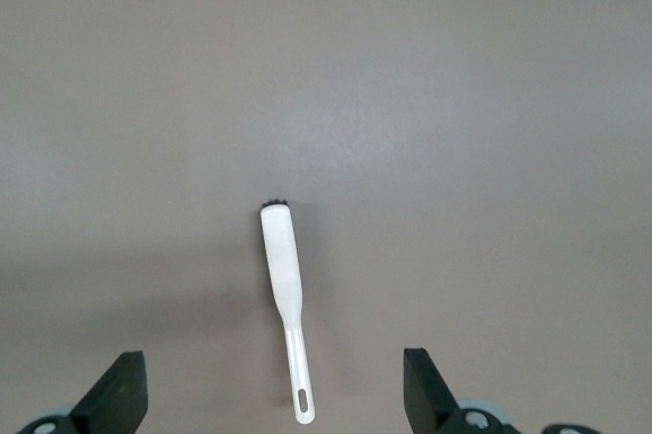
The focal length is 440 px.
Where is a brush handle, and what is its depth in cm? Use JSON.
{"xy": [305, 410], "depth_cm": 56.8}
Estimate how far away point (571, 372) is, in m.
0.640
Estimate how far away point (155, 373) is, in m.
0.615
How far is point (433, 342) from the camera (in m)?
0.629
